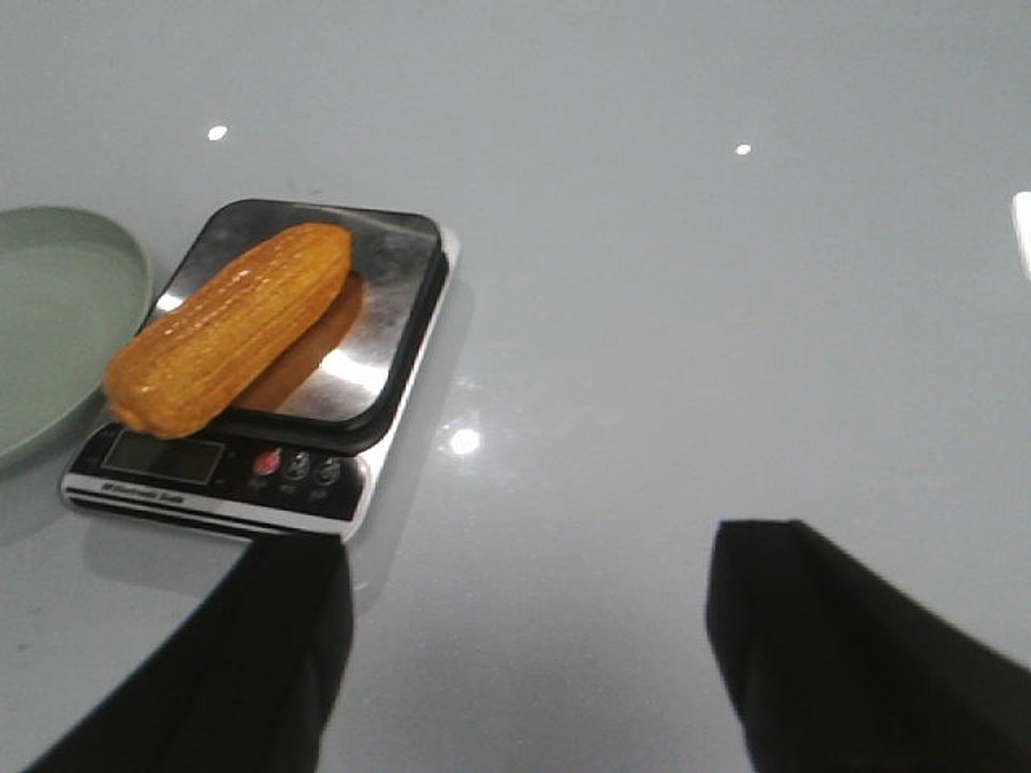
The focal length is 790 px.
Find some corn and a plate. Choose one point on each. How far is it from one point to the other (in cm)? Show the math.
Corn: at (198, 355), depth: about 34.0 cm
Plate: at (76, 277), depth: about 47.4 cm
Difference in the image plane: about 13.3 cm
Depth difference = 47.4 - 34.0 = 13.4 cm
Distance = sqrt(difference in the image plane^2 + depth difference^2) = sqrt(13.3^2 + 13.4^2) = 18.9 cm
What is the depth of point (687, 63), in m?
0.57
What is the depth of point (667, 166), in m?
0.50
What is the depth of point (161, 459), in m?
0.37
